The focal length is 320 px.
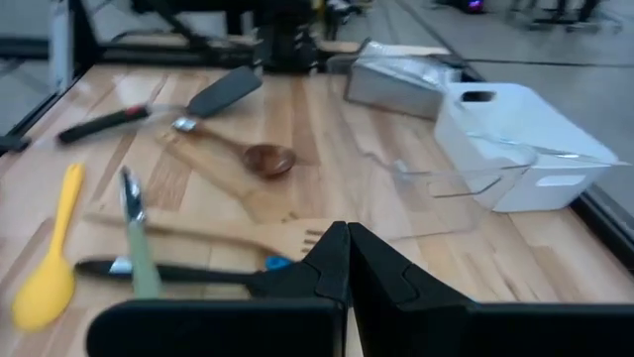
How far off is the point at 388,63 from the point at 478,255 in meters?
0.34

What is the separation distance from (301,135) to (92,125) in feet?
0.93

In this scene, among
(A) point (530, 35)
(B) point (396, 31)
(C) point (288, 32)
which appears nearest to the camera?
(C) point (288, 32)

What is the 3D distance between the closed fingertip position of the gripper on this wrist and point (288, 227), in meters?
0.23

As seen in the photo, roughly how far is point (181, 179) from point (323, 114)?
253 millimetres

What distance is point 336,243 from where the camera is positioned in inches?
3.34

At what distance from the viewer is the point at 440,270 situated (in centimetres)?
33.2

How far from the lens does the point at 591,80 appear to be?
9.995ft

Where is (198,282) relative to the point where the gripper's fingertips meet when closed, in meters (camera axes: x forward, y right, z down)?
(0.171, -0.115, 0.070)

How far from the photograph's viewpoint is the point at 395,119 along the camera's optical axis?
0.55 m

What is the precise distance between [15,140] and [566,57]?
4485 mm

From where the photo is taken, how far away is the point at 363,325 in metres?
0.08

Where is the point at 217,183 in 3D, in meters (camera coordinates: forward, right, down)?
(0.396, -0.124, 0.005)

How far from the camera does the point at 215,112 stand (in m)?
0.51

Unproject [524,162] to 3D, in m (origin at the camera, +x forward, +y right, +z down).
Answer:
(0.329, 0.212, -0.018)

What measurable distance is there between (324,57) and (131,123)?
15.32 inches

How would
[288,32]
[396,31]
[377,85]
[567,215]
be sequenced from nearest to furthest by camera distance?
1. [567,215]
2. [377,85]
3. [288,32]
4. [396,31]

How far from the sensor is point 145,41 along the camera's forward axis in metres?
0.66

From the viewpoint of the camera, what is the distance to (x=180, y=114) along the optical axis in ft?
1.65

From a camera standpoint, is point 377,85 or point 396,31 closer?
point 377,85

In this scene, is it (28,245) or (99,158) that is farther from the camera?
(99,158)

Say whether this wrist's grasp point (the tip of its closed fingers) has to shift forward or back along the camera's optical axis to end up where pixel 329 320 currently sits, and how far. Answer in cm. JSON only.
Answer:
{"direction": "back", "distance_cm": 7.5}

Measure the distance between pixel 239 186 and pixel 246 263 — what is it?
105mm

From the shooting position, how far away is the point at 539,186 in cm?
36.7

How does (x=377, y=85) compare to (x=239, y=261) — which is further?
(x=377, y=85)

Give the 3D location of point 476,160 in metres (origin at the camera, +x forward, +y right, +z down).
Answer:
(0.401, 0.198, -0.025)

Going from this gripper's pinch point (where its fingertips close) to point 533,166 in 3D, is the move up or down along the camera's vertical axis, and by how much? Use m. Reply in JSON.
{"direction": "up", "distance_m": 0.033}
